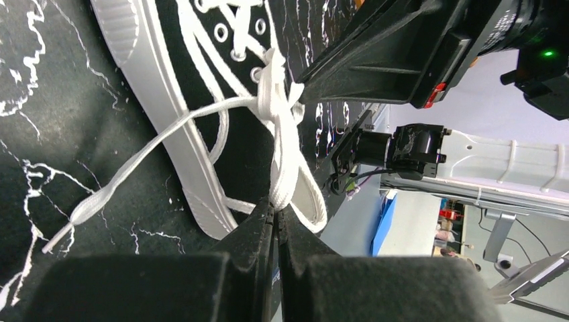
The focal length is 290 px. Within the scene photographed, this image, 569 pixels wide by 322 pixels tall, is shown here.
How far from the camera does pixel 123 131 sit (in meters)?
0.163

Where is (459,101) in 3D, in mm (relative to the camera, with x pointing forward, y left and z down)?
(676, -423, -146)

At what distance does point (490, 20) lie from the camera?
0.525ft

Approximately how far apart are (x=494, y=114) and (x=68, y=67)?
31.01 inches

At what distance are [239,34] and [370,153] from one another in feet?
1.308

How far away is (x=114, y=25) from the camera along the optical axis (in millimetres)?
134

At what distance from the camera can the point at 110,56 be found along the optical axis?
0.149m

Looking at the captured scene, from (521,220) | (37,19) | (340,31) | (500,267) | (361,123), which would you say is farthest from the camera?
(500,267)

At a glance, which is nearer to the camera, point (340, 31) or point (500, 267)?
point (340, 31)

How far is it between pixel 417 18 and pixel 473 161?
0.328 metres

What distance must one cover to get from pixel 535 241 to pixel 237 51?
37.34 inches

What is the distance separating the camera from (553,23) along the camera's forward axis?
0.205 metres

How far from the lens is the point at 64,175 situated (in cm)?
14.0

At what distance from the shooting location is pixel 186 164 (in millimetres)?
175

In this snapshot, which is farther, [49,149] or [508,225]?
[508,225]

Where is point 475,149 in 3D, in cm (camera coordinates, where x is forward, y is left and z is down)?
(41.9, -28.6, -2.1)

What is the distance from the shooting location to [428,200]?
289.1 centimetres

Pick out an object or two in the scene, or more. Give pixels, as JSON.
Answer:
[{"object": "long white laces", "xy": [282, 134]}]
